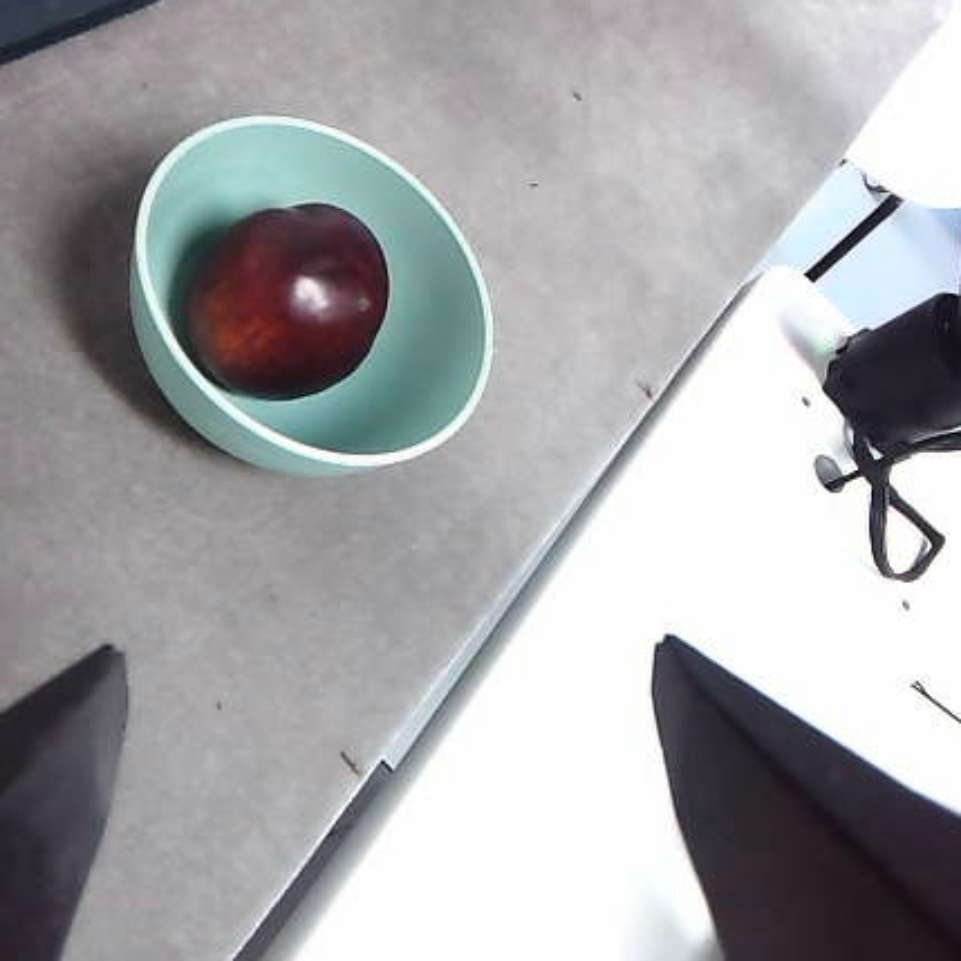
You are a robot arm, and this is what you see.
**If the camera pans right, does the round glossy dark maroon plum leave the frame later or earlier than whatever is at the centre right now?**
earlier

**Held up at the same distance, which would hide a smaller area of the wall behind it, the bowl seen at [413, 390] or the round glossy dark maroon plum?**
the round glossy dark maroon plum

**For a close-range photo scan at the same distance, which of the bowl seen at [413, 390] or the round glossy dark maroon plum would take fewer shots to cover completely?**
the round glossy dark maroon plum

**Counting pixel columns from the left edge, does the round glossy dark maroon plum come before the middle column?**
yes

